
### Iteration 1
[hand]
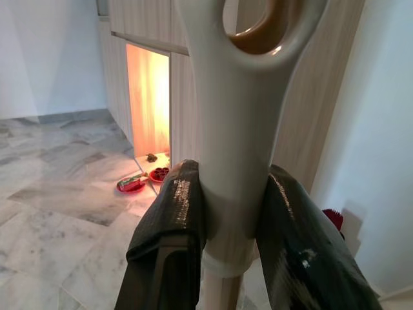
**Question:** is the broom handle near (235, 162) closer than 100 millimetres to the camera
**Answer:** yep


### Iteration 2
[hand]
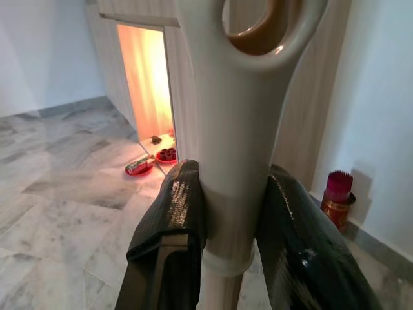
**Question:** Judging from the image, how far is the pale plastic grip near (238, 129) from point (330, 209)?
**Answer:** 998 millimetres


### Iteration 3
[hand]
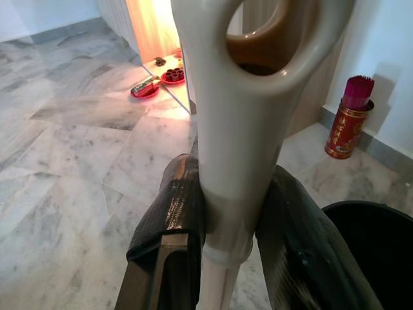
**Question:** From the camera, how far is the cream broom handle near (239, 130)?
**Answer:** 59 millimetres

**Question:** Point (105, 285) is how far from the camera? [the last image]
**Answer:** 794 millimetres

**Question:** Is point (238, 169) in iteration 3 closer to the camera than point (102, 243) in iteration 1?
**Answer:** yep

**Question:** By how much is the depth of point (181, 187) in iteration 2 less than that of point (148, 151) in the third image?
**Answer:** 1084 millimetres

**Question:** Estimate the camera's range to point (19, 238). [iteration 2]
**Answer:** 1147 millimetres

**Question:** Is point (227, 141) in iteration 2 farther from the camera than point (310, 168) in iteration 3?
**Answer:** nope

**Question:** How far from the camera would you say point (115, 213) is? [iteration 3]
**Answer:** 952 millimetres

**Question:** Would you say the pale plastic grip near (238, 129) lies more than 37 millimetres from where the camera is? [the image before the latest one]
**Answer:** yep

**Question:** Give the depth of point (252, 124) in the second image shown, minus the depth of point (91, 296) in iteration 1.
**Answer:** -868 millimetres

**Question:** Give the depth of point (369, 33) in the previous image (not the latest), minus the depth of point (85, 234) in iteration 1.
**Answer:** -382 millimetres

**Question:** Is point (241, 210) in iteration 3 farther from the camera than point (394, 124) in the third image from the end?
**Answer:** nope

